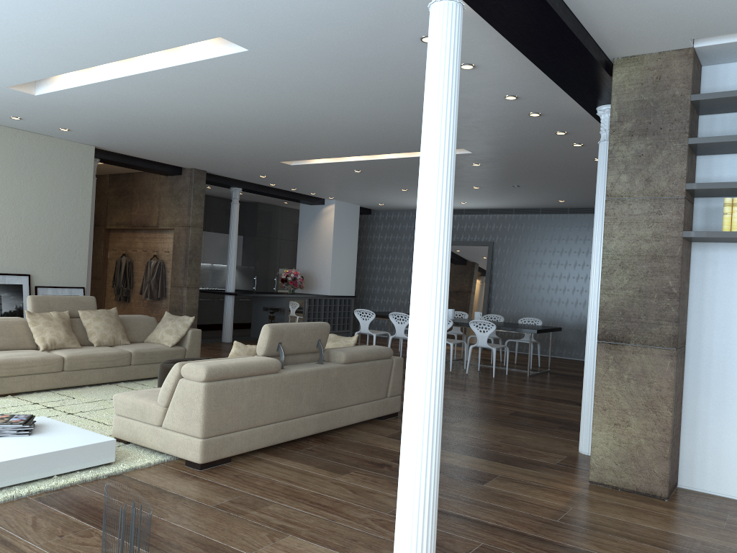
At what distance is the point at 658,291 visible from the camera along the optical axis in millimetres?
4276

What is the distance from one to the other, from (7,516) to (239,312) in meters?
11.4

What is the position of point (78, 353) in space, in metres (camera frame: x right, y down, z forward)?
(-3.06, 0.81, 6.72)

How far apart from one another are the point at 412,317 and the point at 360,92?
336 cm

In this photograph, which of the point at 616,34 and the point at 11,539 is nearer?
the point at 11,539

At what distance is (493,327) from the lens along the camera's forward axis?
9.43 meters

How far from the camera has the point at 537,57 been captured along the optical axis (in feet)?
14.0

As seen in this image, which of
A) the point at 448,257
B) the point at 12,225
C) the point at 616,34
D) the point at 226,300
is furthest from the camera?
the point at 226,300

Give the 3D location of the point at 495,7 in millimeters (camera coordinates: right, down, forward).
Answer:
(707, -1497, 3553)

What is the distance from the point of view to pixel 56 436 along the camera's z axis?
4201mm

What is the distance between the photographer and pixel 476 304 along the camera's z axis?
1363 centimetres

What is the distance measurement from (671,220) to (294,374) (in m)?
2.92

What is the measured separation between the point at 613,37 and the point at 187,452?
12.9 feet

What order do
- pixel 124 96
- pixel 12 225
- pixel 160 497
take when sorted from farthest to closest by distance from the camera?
1. pixel 12 225
2. pixel 124 96
3. pixel 160 497

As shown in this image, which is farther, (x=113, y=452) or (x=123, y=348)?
(x=123, y=348)

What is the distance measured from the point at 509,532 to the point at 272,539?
130 cm

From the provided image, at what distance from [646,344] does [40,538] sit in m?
3.76

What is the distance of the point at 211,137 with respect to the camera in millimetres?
7992

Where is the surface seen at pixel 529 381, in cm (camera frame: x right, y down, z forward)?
(233, 152, 925)

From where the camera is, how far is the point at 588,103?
17.2 ft

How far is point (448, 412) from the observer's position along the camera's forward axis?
6647mm

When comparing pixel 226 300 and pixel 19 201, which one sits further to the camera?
pixel 226 300

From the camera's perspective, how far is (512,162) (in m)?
8.45
